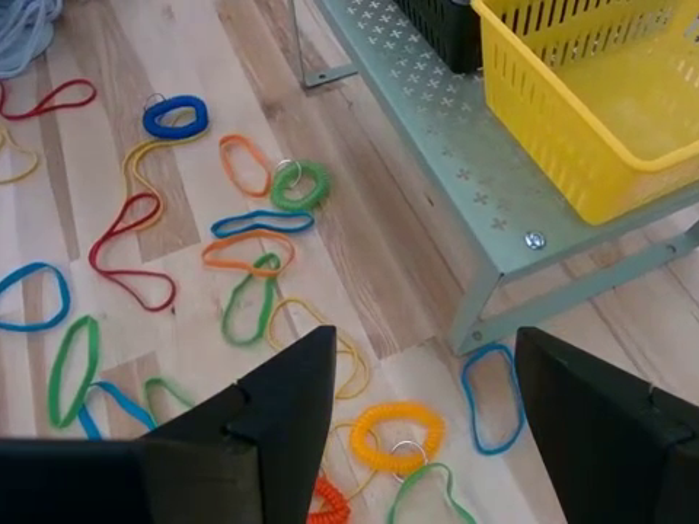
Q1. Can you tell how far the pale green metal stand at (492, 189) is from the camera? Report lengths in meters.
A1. approx. 0.219 m

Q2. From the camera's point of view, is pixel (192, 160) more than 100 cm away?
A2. no

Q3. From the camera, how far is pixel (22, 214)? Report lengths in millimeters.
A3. approx. 409 mm

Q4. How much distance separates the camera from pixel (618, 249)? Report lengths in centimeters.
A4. approx. 35.2 cm

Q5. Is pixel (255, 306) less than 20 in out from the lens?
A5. yes

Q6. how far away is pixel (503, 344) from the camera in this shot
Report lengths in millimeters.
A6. approx. 323 mm

